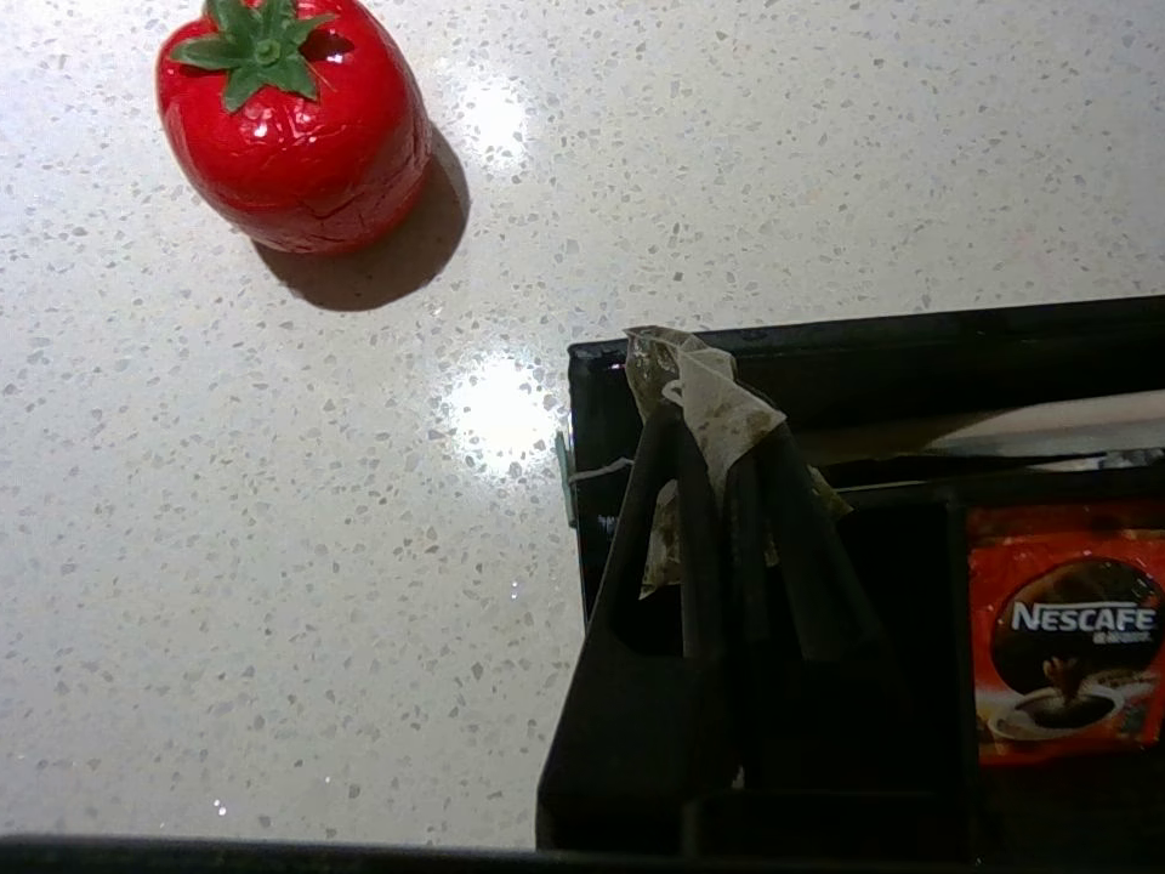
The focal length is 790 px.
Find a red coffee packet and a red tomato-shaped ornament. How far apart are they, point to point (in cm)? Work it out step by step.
Red coffee packet: pixel (1085, 596), depth ≈ 19.5 cm
Red tomato-shaped ornament: pixel (291, 107), depth ≈ 21.3 cm
Offset across the image ≈ 24.5 cm
Depth offset = 21.3 - 19.5 = 1.8 cm
Straight-line distance = √(offset across the image² + depth offset²) = √(24.5² + 1.8²) = 24.6 cm
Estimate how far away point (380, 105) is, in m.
0.222
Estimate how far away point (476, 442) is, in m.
0.258
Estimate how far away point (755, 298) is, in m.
0.268
